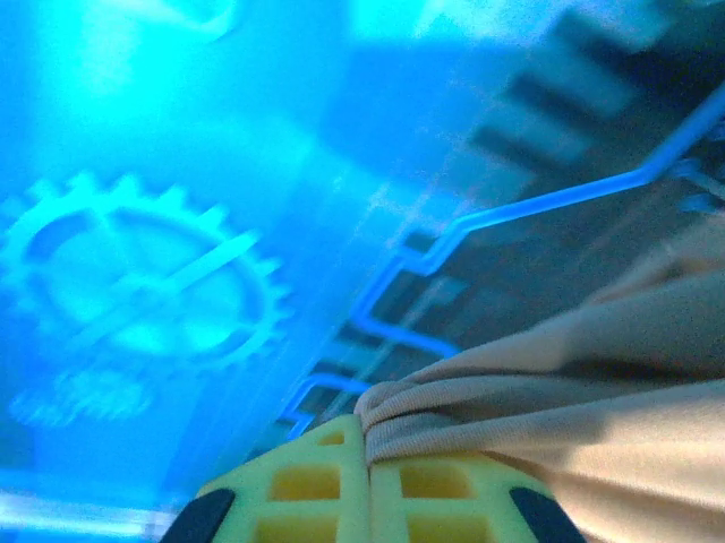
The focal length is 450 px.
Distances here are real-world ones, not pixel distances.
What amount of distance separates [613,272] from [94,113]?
18.44 inches

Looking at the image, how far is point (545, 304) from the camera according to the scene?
466 mm

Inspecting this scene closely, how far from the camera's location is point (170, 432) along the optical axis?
2.109 ft

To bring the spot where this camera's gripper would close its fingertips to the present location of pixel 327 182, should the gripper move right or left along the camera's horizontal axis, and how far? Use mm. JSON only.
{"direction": "left", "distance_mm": 31}

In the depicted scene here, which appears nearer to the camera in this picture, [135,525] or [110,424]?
[110,424]

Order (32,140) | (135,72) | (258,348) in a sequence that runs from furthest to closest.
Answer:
1. (258,348)
2. (32,140)
3. (135,72)

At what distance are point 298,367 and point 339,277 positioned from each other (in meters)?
0.16

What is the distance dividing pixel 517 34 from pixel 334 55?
12.0 cm

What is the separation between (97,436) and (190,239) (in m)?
0.43

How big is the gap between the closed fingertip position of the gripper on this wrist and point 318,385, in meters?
0.49

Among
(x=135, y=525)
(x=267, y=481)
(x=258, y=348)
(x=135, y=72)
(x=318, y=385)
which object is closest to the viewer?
(x=267, y=481)

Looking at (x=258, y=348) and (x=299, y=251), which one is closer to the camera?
(x=299, y=251)

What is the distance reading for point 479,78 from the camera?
1.000 ft

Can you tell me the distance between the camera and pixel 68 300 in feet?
1.47

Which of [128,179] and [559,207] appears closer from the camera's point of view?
[128,179]

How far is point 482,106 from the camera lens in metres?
0.32

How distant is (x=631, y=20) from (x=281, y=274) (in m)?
0.34

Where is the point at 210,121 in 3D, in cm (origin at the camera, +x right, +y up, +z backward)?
(-11.2, 11.3, -32.2)

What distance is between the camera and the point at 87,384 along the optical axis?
55.2 cm

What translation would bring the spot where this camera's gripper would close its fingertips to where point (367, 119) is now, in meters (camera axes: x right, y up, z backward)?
(0.001, 0.149, -0.231)

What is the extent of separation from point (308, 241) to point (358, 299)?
0.09 m

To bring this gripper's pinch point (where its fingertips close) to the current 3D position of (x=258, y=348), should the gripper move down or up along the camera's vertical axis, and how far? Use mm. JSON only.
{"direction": "down", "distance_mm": 50}

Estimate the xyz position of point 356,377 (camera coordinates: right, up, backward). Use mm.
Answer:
(-10, -127, -555)

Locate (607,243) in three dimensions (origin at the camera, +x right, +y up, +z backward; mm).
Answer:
(226, 30, -409)

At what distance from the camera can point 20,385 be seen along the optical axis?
0.55 m

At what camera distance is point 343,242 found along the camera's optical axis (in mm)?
405

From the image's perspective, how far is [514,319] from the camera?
48.2cm
